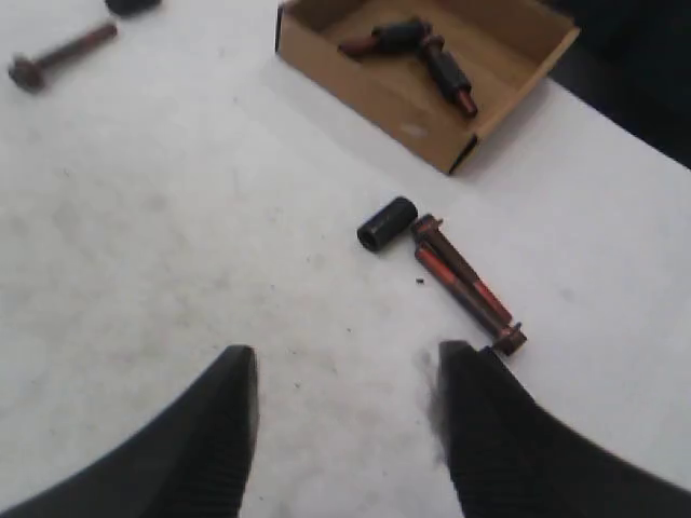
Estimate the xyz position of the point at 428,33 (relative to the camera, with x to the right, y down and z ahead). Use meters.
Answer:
(0.059, -0.145, 0.385)

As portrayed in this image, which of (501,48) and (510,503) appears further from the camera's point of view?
(501,48)

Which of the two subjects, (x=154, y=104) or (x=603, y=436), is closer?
(x=603, y=436)

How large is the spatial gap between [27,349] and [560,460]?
23.3 cm

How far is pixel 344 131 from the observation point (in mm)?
339

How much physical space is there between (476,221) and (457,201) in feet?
0.06

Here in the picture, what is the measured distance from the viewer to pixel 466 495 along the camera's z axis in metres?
0.10

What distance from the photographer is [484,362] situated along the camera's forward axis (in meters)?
0.10

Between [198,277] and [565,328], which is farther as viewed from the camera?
[565,328]

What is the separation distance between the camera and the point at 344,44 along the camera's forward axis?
0.37m

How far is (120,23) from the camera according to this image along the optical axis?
35.0 centimetres

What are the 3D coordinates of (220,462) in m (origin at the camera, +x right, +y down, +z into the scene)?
(-0.021, 0.038, 0.089)

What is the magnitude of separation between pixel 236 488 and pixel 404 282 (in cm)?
19.7

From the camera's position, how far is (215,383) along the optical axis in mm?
96

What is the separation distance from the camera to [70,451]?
8.46 inches

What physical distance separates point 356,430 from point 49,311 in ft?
0.49

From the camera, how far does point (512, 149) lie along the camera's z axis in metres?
0.36

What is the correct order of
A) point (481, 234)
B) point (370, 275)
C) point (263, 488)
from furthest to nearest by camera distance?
point (481, 234) → point (370, 275) → point (263, 488)

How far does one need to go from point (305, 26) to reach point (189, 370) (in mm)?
238

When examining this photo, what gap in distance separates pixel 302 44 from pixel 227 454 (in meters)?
0.29

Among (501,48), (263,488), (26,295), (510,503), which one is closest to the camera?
(510,503)

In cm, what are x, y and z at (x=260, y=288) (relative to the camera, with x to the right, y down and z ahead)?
(-4.4, 2.8, 26.9)

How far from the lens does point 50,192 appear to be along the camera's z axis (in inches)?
10.80
